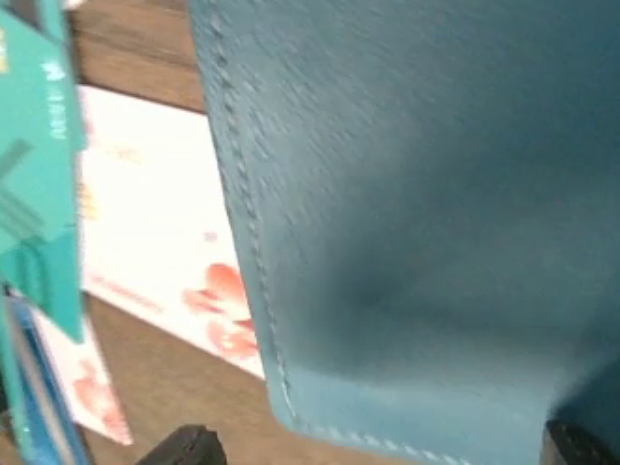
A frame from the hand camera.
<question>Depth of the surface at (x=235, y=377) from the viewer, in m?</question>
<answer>0.156 metres</answer>
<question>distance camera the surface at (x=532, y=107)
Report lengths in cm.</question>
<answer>7.5 centimetres</answer>
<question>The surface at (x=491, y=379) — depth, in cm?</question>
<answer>9.5 centimetres</answer>
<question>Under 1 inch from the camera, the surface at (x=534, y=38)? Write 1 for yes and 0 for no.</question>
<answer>0</answer>
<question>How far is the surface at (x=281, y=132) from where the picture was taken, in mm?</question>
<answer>94 millimetres</answer>
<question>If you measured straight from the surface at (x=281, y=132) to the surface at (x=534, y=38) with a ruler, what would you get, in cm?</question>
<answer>3.5 centimetres</answer>
